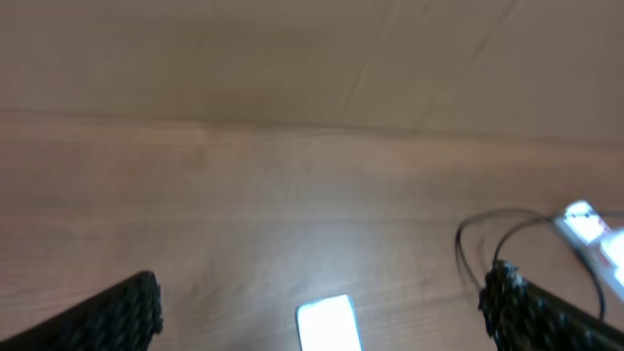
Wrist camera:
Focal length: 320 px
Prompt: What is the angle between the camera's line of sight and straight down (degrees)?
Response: 28 deg.

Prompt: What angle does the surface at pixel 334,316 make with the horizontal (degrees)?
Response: 1 deg.

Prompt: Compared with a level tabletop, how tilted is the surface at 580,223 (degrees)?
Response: 6 deg.

